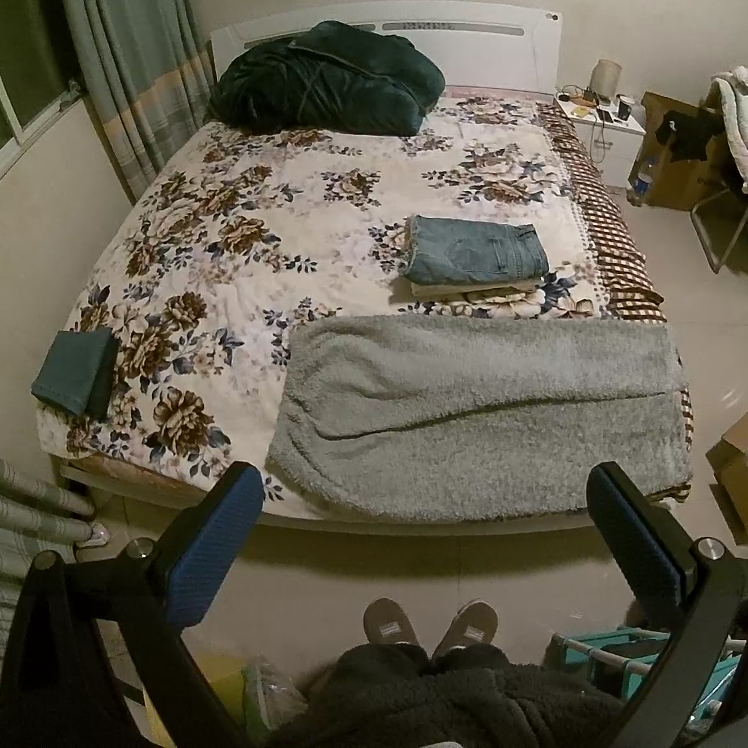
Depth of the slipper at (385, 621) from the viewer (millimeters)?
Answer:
Roughly 908 mm.
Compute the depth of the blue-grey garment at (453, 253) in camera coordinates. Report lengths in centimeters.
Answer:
Depth: 87.9 cm.
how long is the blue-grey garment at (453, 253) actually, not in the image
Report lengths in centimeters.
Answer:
31.7 cm or so.
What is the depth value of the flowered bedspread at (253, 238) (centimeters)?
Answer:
It's 102.3 cm away.
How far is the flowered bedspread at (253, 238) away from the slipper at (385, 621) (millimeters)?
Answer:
It's about 1139 mm.
